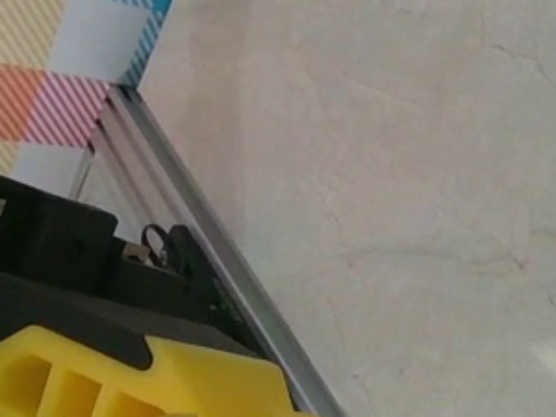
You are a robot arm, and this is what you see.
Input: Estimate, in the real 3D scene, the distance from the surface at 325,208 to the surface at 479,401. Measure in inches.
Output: 6.2 in
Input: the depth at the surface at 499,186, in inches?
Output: 15.0 in
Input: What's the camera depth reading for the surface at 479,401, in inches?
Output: 15.1 in
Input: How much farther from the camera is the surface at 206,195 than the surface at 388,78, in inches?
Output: 5.9 in
